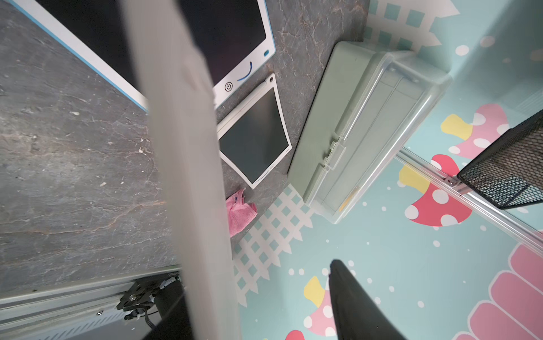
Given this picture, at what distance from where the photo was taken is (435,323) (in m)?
0.568

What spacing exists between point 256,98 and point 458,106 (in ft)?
1.705

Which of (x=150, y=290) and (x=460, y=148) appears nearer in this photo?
(x=150, y=290)

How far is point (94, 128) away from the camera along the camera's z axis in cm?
19.1

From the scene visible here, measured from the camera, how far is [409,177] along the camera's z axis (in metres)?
0.733

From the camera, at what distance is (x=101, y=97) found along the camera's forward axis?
180 millimetres

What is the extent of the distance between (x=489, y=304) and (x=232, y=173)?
82.6 cm

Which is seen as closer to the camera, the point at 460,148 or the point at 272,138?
the point at 272,138

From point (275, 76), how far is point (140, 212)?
29.9 centimetres

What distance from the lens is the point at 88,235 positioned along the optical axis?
0.250m

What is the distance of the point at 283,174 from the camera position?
0.611 meters

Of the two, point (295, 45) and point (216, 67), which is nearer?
point (216, 67)

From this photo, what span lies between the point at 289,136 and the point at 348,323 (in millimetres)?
435

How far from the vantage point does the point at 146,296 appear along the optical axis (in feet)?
1.365

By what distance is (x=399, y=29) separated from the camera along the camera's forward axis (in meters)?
0.437

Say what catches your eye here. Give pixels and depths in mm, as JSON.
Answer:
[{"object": "pink cloth", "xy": [239, 212], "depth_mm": 478}]

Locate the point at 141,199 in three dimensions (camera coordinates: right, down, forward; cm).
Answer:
(-19.2, 4.6, 27.8)

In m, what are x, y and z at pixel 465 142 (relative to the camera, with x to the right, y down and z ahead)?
(0.550, -0.061, 0.541)
